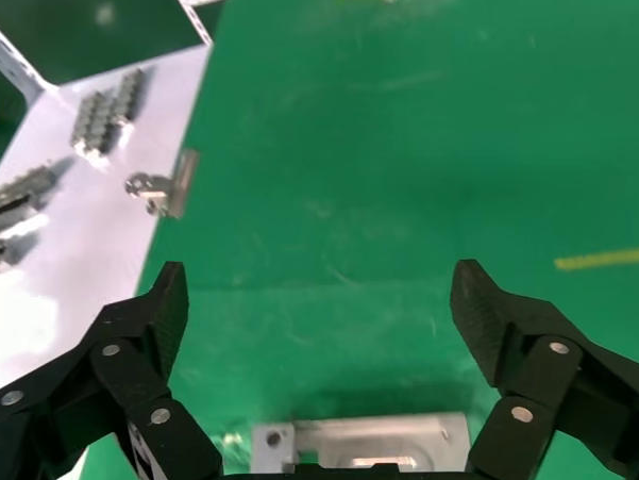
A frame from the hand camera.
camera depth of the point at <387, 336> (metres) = 0.27
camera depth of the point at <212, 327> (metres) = 0.30
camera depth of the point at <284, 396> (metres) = 0.26
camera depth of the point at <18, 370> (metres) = 0.40
